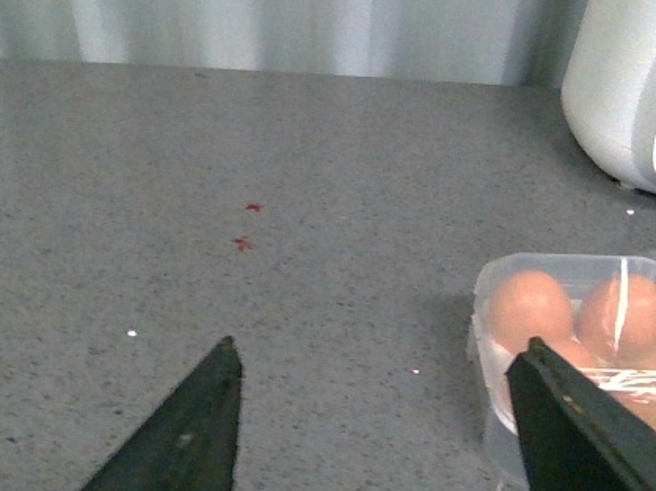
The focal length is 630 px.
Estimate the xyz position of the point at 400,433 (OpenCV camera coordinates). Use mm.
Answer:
(35, 90, 301)

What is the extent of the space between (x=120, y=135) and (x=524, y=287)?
15.44 inches

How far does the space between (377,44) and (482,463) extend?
20.08 inches

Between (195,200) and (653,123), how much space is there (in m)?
0.336

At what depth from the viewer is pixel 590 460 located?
77 millimetres

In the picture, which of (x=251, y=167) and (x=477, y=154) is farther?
(x=477, y=154)

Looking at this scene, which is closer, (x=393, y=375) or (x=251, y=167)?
(x=393, y=375)

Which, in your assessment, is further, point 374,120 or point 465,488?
point 374,120

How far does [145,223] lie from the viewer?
0.438m

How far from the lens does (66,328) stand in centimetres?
34.7

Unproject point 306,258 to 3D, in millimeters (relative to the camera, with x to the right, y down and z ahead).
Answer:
(-14, 8, 415)

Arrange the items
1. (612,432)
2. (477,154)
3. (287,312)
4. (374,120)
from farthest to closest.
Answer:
(374,120) > (477,154) > (287,312) > (612,432)

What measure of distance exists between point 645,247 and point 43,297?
15.95 inches

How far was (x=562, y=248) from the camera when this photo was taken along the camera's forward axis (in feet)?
1.446

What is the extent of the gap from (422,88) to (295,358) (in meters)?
0.438

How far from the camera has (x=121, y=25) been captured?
679mm

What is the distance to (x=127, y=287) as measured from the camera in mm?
379

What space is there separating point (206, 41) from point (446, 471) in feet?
1.816

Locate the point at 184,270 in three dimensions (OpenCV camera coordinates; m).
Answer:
(-0.091, 0.016, 0.397)

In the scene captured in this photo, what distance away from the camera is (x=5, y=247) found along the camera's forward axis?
40.7cm

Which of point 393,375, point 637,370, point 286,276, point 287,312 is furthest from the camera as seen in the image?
point 286,276

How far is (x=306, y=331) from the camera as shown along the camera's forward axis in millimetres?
356

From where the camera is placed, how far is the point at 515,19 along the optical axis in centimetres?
66.9
